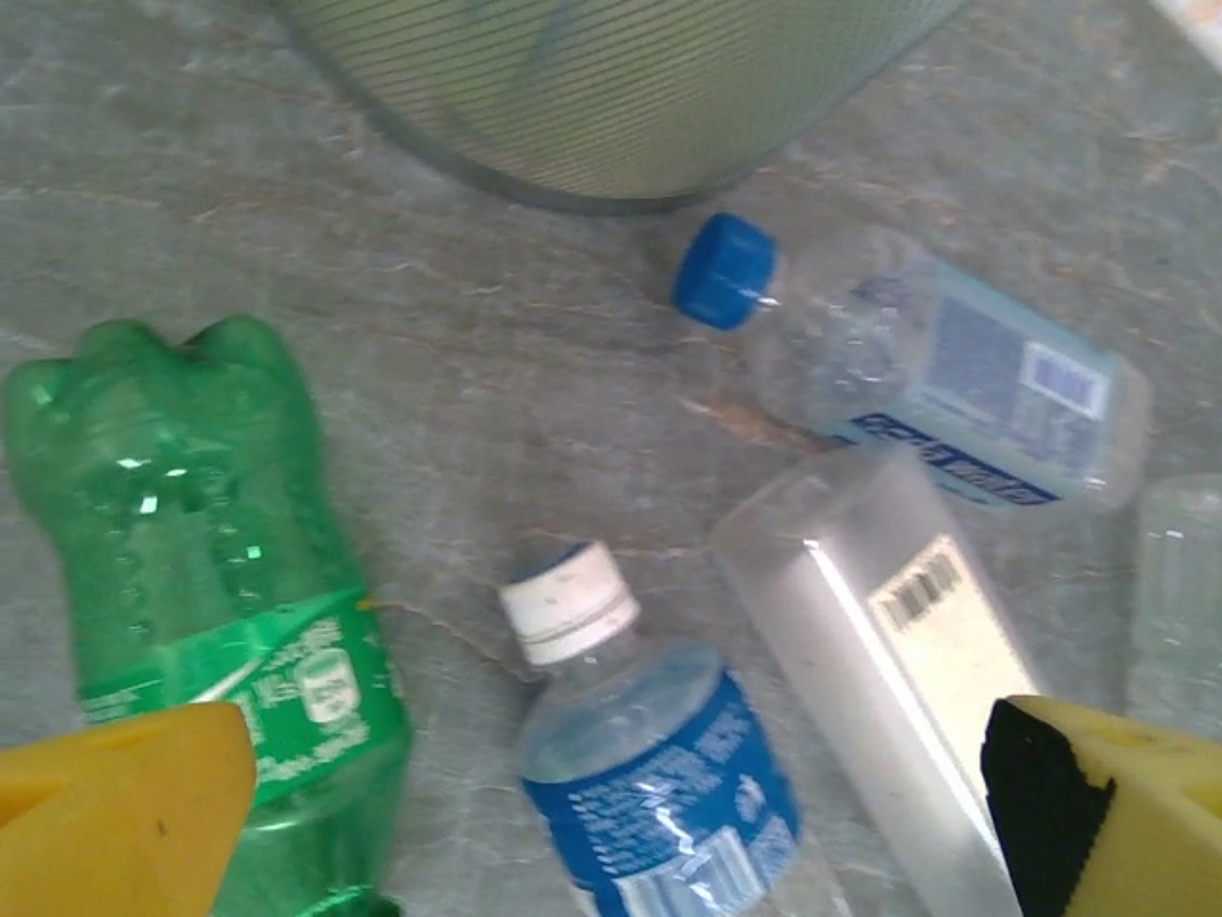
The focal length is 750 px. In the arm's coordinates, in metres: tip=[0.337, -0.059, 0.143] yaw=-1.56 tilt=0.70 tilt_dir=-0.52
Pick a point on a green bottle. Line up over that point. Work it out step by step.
Green bottle: pixel (191, 553)
Spot straight below the gripper: (436, 641)
Error right in the picture ≈ -0.058 m
Error up in the picture ≈ 0.025 m
Picture right, in the arm's axes = (cos(yaw), sin(yaw)) = (cos(-1.56), sin(-1.56)) = (0.011, -1.000)
Picture up, in the arm's axes = (-sin(yaw), cos(yaw)) = (1.000, 0.011)
Move = error right × picture right + error up × picture up = -0.058 × (0.011, -1.000) + 0.025 × (1.000, 0.011) = (0.024, 0.058) m
Goal = tip + move = (0.337, -0.059) + (0.024, 0.058) = (0.361, -0.001) m
Distance to move = √(0.024² + 0.058²) = 0.063 m
Lined up before the move (within 0.02 m)? 0.063 ≥ 0.02, so no
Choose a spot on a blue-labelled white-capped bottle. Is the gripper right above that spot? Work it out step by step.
Blue-labelled white-capped bottle: pixel (659, 786)
Spot straight below the gripper: (436, 641)
Error right in the picture ≈ 0.039 m
Error up in the picture ≈ -0.027 m
Picture right, in the arm's axes = (cos(yaw), sin(yaw)) = (cos(-1.56), sin(-1.56)) = (0.011, -1.000)
Picture up, in the arm's axes = (-sin(yaw), cos(yaw)) = (1.000, 0.011)
Move = error right × picture right + error up × picture up = 0.039 × (0.011, -1.000) + (-0.027) × (1.000, 0.011) = (-0.027, -0.039) m
Goal = tip + move = (0.337, -0.059) + (-0.027, -0.039) = (0.310, -0.098) m
Distance to move = √((-0.027)² + (-0.039)²) = 0.047 m
Lined up (within 0.02 m)? 0.047 ≥ 0.02, so no
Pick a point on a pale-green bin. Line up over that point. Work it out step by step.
Pale-green bin: pixel (613, 96)
Spot straight below the gripper: (436, 641)
Error right in the picture ≈ 0.027 m
Error up in the picture ≈ 0.132 m
Picture right, in the arm's axes = (cos(yaw), sin(yaw)) = (cos(-1.56), sin(-1.56)) = (0.011, -1.000)
Picture up, in the arm's axes = (-sin(yaw), cos(yaw)) = (1.000, 0.011)
Move = error right × picture right + error up × picture up = 0.027 × (0.011, -1.000) + 0.132 × (1.000, 0.011) = (0.132, -0.026) m
Goal = tip + move = (0.337, -0.059) + (0.132, -0.026) = (0.469, -0.085) m
Distance to move = √(0.132² + (-0.026)²) = 0.135 m
Lined up before the move (within 0.02 m)? 0.135 ≥ 0.02, so no
